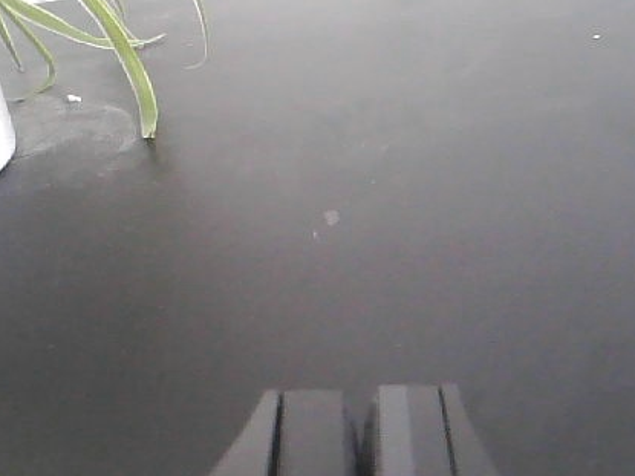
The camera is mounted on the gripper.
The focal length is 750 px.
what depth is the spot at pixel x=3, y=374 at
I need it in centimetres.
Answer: 34.0
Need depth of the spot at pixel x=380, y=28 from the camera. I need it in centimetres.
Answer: 61.6
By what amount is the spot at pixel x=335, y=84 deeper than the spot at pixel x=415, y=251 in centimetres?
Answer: 17.5
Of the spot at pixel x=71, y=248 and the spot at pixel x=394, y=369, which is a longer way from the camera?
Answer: spot at pixel x=71, y=248
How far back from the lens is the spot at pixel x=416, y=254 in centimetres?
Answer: 36.1
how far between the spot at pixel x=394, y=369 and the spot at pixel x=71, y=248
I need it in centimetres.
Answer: 20.3
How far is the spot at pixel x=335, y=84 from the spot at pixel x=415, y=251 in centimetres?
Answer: 21.2
